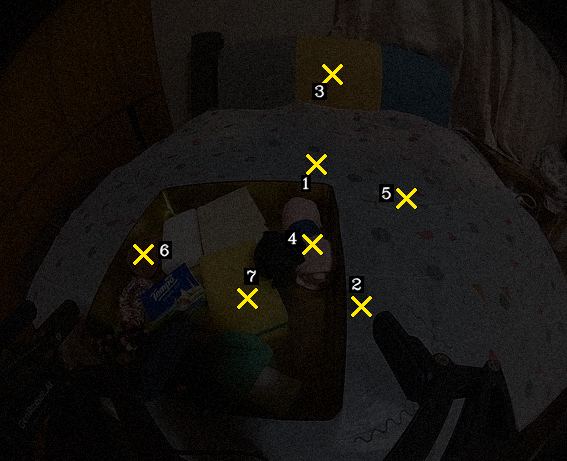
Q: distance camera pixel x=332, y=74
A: About 698 millimetres.
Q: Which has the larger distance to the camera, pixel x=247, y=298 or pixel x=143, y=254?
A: Pixel x=143, y=254.
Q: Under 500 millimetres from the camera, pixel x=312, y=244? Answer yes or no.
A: Yes.
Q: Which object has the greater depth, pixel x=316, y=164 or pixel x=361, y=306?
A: Pixel x=316, y=164.
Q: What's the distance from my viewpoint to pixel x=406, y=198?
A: About 360 millimetres.
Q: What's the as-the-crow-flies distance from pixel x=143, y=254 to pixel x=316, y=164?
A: About 366 millimetres.
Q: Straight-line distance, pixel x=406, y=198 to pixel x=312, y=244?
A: About 258 millimetres.
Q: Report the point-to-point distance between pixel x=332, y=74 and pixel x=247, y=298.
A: About 962 millimetres.
